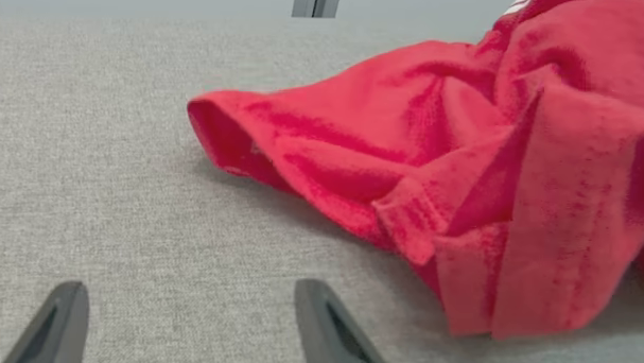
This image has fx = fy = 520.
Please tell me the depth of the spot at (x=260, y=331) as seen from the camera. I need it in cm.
The camera is separated from the spot at (x=260, y=331) by 16.1 cm.

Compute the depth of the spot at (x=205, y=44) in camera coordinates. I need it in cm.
In this image, the depth of the spot at (x=205, y=44) is roughly 33.4 cm.

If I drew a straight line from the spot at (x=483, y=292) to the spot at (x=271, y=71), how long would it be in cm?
A straight line from the spot at (x=483, y=292) to the spot at (x=271, y=71) would be 19.2 cm long.

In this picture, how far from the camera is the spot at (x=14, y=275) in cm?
The distance from the camera to the spot at (x=14, y=275) is 15.3 cm.

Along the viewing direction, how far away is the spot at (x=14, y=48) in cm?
The picture puts the spot at (x=14, y=48) at a depth of 29.1 cm.

